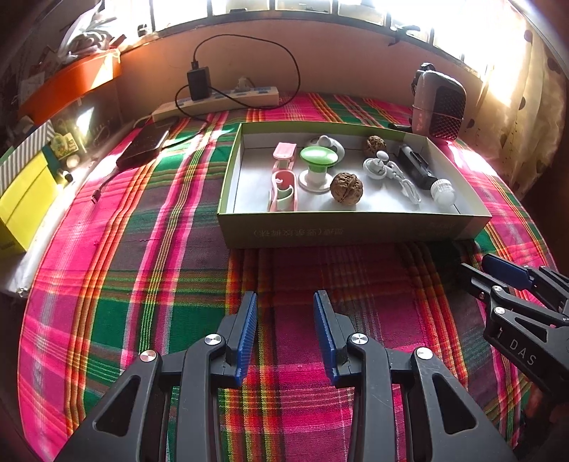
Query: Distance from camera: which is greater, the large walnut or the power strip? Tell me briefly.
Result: Probably the power strip.
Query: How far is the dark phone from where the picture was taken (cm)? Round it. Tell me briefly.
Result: 25 cm, roughly.
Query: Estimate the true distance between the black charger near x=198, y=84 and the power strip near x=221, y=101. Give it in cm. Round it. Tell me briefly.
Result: Looks like 7 cm.
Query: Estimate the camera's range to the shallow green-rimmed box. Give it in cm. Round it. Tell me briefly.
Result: Maybe 14 cm.
